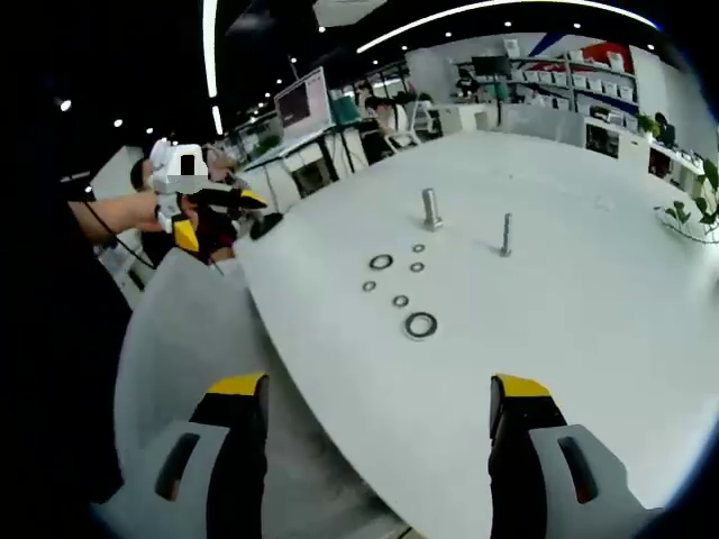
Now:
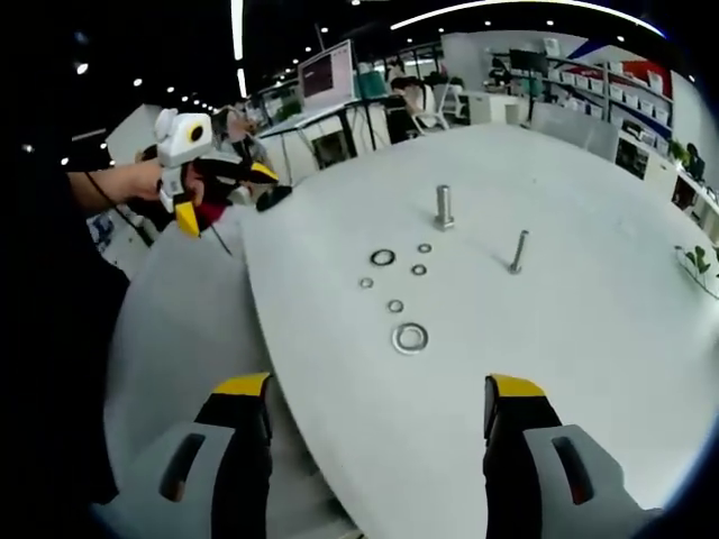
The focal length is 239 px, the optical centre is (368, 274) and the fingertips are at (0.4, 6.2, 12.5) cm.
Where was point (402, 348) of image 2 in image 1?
[413, 335]
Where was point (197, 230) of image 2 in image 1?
[197, 246]
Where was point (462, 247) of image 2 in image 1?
[453, 242]
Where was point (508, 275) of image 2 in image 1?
[499, 259]
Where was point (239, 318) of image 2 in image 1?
[248, 334]
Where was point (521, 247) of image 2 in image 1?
[508, 230]
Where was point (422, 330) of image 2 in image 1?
[431, 317]
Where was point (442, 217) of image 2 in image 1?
[430, 219]
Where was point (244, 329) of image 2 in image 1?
[254, 344]
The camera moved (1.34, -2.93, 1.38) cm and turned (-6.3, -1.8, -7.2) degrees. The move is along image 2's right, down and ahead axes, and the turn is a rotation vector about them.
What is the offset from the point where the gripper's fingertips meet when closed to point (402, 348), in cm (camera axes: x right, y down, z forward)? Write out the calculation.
Match in image 1: (413, 335)
Lens distortion: small
With the camera's turn undone = (413, 335) rotated by (6.3, 1.8, 7.2) degrees = (413, 313)
Parallax in y = 313 - 348 = -35 px
Pixels from centre = 313 - 274 = 39 px
Depth = (focal length * move down - pixels from centre * move ahead) / parallax = (239 * (-2.93) - 39 * 1.38) / (-35) = (-700.27 - 53.82) / (-35) = -754.09 / (-35) = 21.5 cm
Right of the camera ≈ 3.2 cm
Down from the camera ≈ 6.9 cm
Offset = (right, down, depth) - fingertips = (3.2, 6.9, 21.5) - (0.4, 6.2, 12.5) = (2.8, 0.7, 9.0) cm
Would closing now pinch that exact spot? no
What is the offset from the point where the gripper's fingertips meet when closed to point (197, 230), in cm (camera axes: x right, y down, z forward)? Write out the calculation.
Match in image 1: (197, 246)
Lens distortion: noticeable, but triangulation still works here
With the camera's turn undone = (197, 246) rotated by (6.3, 1.8, 7.2) degrees = (211, 199)
Parallax in y = 199 - 230 = -31 px
Pixels from centre = 199 - 274 = -75 px
Depth = (focal length * move down - pixels from centre * move ahead) / parallax = (239 * (-2.93) - (-75) * 1.38) / (-31) = (-700.27 - (-103.5)) / (-31) = -596.77 / (-31) = 19.3 cm
Right of the camera ≈ -17.2 cm
Down from the camera ≈ -4.4 cm
Offset = (right, down, depth) - fingertips = (-17.2, -4.4, 19.3) - (0.4, 6.2, 12.5) = (-17.6, -10.6, 6.8) cm
Would closing now pinch that exact spot? no
